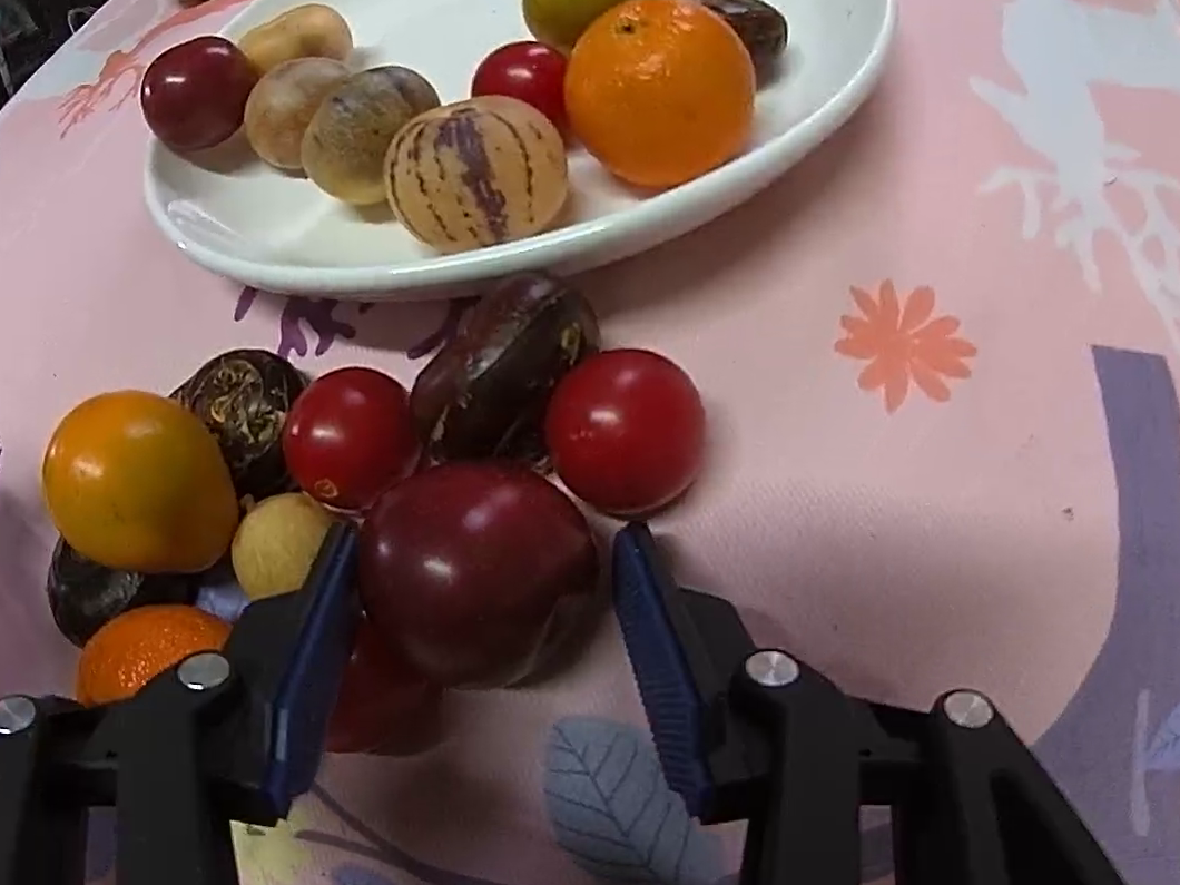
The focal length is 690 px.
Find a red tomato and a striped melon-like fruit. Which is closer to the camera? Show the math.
Red tomato: pixel (623, 429), depth ≈ 11.5 cm
Striped melon-like fruit: pixel (475, 173), depth ≈ 13.8 cm
Depths: 11.5 < 13.8
Answer: red tomato
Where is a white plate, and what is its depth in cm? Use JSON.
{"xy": [856, 85], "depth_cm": 12.8}
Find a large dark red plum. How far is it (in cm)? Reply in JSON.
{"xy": [479, 570], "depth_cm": 10.0}
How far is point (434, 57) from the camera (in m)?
0.238
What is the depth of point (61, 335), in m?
0.228
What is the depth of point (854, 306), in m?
0.140
